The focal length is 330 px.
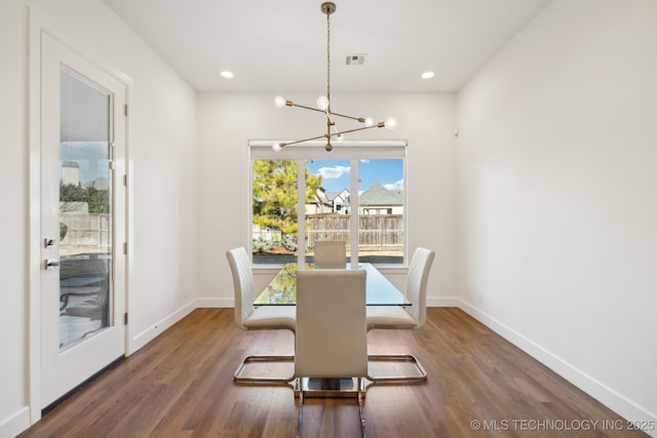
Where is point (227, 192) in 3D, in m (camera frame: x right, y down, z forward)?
(-1.35, -0.36, 4.45)

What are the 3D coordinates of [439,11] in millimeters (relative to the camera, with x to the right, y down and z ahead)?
(914, -1702, 2734)

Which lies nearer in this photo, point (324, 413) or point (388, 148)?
point (324, 413)

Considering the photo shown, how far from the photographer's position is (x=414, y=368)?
2625mm

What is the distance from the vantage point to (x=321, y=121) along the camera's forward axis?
4.45 m

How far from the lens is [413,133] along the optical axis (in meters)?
4.49

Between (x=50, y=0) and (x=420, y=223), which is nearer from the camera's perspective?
(x=50, y=0)

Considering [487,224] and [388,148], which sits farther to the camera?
[388,148]

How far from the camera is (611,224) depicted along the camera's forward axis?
6.87ft

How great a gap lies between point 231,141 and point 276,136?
0.60m

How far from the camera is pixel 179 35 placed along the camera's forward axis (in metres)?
3.09

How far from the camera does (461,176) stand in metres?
4.36

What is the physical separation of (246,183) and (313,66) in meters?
1.71

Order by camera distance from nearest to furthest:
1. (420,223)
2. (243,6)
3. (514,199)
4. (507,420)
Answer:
(507,420) < (243,6) < (514,199) < (420,223)

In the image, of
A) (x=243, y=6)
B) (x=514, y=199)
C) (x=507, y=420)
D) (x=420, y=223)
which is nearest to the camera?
(x=507, y=420)

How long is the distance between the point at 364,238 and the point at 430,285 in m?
1.09

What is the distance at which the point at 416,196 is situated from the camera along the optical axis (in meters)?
4.50

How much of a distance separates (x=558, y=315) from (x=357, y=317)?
5.86 ft

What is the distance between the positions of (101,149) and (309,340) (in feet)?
7.23

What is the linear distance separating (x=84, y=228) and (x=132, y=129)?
1.04 metres

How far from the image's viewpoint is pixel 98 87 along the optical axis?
2594 mm

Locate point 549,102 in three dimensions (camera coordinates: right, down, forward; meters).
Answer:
(1.78, -0.94, 2.68)

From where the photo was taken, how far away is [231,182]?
175 inches
